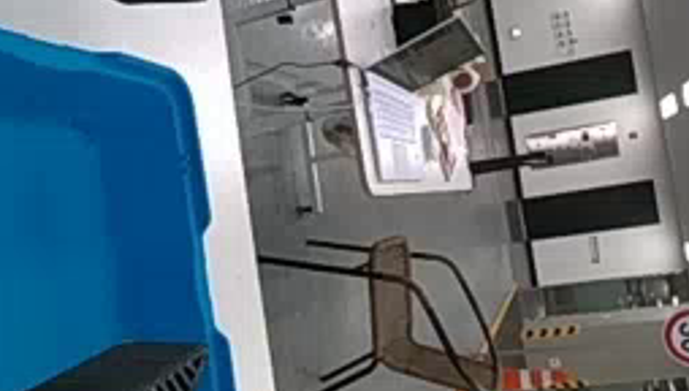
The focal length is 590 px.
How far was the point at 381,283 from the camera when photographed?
1.964 meters

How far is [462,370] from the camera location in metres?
1.778

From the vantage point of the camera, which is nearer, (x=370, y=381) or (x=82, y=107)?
(x=82, y=107)

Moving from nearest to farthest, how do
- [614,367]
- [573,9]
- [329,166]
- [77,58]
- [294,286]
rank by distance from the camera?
[77,58] < [294,286] < [329,166] < [614,367] < [573,9]

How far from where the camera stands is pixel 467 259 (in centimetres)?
579.4

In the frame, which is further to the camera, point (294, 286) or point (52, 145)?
point (294, 286)

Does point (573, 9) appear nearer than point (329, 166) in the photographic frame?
No

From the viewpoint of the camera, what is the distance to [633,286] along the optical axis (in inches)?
352.95

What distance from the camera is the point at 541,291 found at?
9.462m

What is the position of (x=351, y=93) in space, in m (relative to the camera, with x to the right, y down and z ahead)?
(0.017, -0.207, 1.195)

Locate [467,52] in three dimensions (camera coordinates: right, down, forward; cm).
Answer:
(30.5, -35.2, 141.4)

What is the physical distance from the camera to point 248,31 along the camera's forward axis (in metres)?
2.379

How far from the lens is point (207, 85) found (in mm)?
630

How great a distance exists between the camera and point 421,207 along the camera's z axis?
14.541ft

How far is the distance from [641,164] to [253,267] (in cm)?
913.1

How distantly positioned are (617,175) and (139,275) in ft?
30.456

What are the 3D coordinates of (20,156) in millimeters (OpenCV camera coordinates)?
(-214, -27, 423)

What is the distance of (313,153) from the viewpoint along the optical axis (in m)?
2.719

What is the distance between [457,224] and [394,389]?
2636mm

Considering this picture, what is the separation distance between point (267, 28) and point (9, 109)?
2.223 m

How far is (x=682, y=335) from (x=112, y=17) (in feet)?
16.008

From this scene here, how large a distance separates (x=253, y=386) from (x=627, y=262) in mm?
9533

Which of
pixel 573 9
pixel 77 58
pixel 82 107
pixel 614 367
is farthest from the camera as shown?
pixel 573 9
